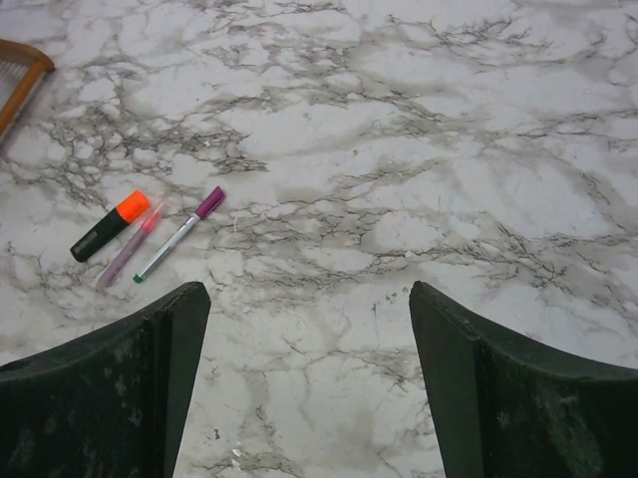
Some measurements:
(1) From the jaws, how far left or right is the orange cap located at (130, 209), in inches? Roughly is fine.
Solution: left 9
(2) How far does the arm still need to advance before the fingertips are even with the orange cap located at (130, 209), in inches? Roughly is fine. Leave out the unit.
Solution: 10
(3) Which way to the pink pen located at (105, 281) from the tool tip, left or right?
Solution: left
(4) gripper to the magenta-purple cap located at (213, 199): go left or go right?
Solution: left
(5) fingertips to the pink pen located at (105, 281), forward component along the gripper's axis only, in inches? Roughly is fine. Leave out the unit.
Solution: 7
